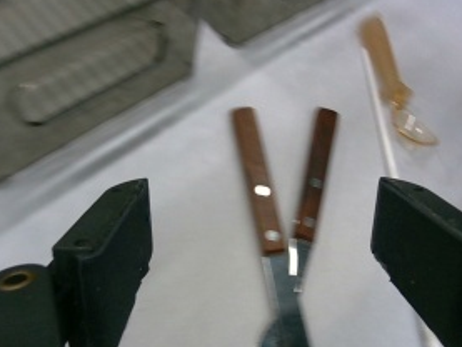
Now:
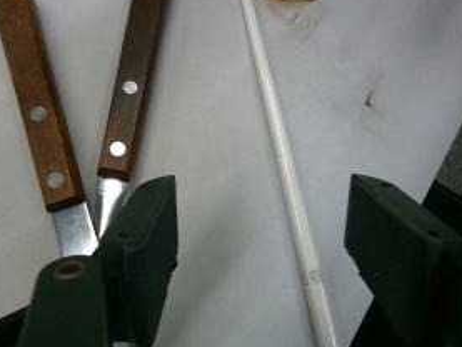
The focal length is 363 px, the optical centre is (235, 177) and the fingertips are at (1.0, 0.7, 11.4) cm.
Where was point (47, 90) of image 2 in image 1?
[264, 175]
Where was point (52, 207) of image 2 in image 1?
[269, 253]
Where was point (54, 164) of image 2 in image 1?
[271, 224]
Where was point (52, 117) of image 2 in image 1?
[270, 195]
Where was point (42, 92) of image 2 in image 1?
[261, 176]
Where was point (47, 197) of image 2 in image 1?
[265, 246]
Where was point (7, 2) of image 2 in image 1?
[241, 114]
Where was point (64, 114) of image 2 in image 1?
[274, 194]
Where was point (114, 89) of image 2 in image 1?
[305, 181]
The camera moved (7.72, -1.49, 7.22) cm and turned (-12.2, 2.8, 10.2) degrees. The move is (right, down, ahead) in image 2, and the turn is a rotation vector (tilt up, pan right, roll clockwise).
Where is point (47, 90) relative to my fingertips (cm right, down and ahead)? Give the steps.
Match in image 1: (264, 175)
Lens distortion: small
Corrected for the turn = (264, 175) rotated by (12.2, -2.8, -10.2) degrees = (239, 93)
Shift in x = 239 − 47 = 192 px
Pixels from centre = 239 − 235 = 4 px
Depth = (focal length × move right − pixels from centre × move ahead) / shift = (363 × 7.72 − 4 × 7.22) / 192 = (2802.36 − 28.88) / 192 = 2773.48 / 192 = 14.4 cm
Right of the camera = (x − centre x) × depth / focal length = (47 − 235) × 14.4 / 363 = -7.5 cm
Down from the camera = (y − centre y) × depth / focal length = (90 − 177) × 14.4 / 363 = -3.5 cm
From the fingertips = (right, down, depth) − fingertips = (-7.5, -3.5, 14.4) − (1.0, 0.7, 11.4) = (-8.5, -4.2, 3.0) cm
Between the fingers? no
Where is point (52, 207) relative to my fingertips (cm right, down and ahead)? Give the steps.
Match in image 1: (269, 253)
Lens distortion: small
Corrected for the turn = (269, 253) rotated by (12.2, -2.8, -10.2) degrees = (257, 169)
Shift in x = 257 − 52 = 205 px
Pixels from centre = 257 − 235 = 22 px
Depth = (focal length × move right − pixels from centre × move ahead) / shift = (363 × 7.72 − 22 × 7.22) / 205 = (2802.36 − 158.84) / 205 = 2643.52 / 205 = 12.9 cm
Right of the camera = (x − centre x) × depth / focal length = (52 − 235) × 12.9 / 363 = -6.5 cm
Down from the camera = (y − centre y) × depth / focal length = (207 − 177) × 12.9 / 363 = 1.1 cm
From the fingertips = (right, down, depth) − fingertips = (-6.5, 1.1, 12.9) − (1.0, 0.7, 11.4) = (-7.5, 0.4, 1.5) cm
Between the fingers? no
